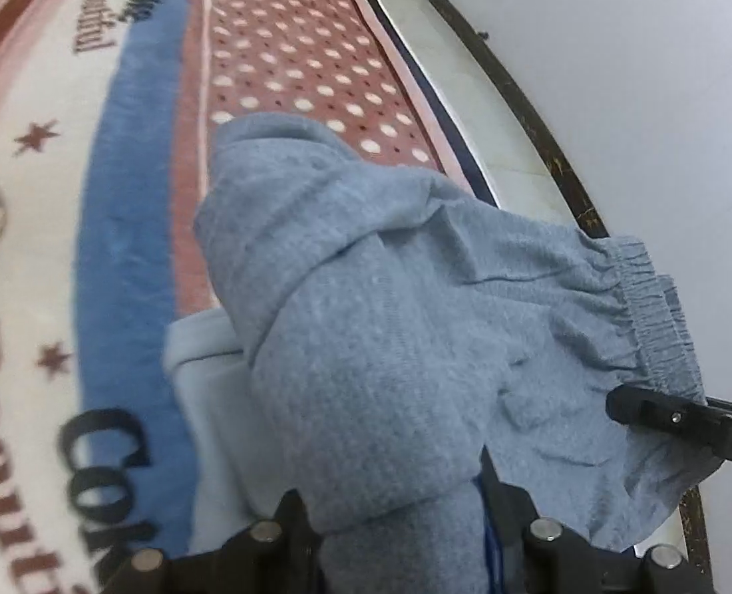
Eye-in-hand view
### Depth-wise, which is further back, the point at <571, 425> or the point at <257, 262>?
the point at <571, 425>

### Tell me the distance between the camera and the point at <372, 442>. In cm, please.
about 7.8 centimetres

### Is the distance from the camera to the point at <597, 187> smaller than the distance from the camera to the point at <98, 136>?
no

